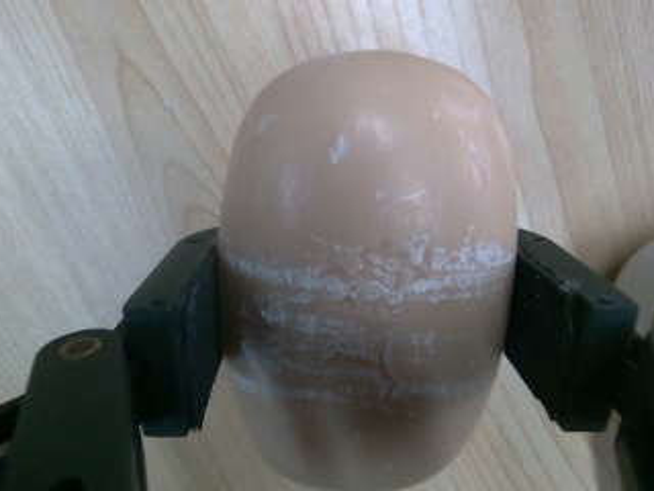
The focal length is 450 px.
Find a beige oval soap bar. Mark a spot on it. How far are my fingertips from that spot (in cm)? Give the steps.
Where the fingertips would meet: pixel (369, 271), depth ~ 11.2 cm
Beige oval soap bar: pixel (366, 242), depth ~ 7.2 cm
Forward = object depth - fingertip depth = 7.2 - 11.2 = -4.0 cm
Right of the fingertips ~ -0.4 cm
Down from the fingertips ~ -0.7 cm
Distance = sqrt(forward**2 + right**2 + down**2) = sqrt((-4.0)**2 + (-0.4)**2 + (-0.7)**2) = 4.1 cm
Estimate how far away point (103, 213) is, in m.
0.137
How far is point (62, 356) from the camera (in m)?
0.064
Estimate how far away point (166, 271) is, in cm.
7.9
